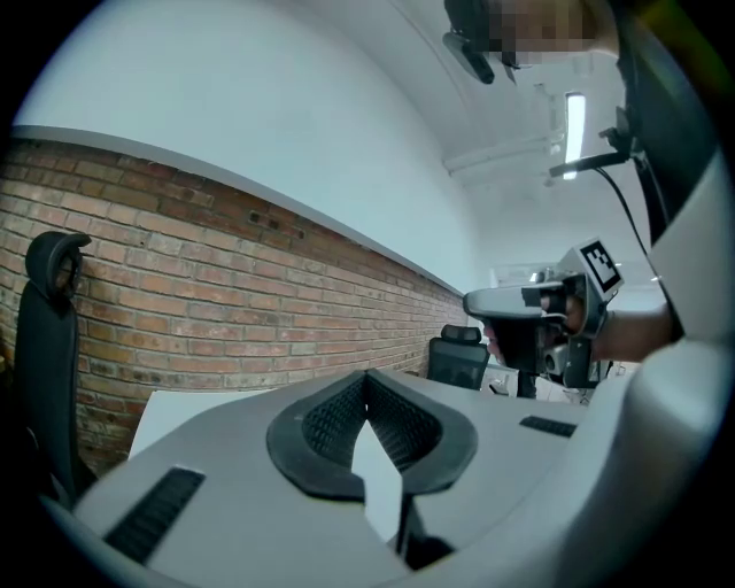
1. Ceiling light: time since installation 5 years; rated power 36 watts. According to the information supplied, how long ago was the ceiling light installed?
5 years ago
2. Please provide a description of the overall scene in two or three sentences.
A wide-angle camera looks out over a gripper with dark, textured jaws in an indoor room with a partly brick and partly plain wall. Black chairs stand near the wall, and on the right a person in dark clothing holds a device bearing a black-and-white square marker. A bright light fixture is mounted on the ceiling.
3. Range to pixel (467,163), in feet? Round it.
Along the camera's viewing axis, pixel (467,163) is 5 feet out.
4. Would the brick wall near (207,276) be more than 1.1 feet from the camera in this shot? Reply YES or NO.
YES.
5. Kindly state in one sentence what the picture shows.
The picture shows a fisheye view from a gripper in a room, with a person holding a handheld device on the right.
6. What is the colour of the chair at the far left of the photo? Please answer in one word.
Black
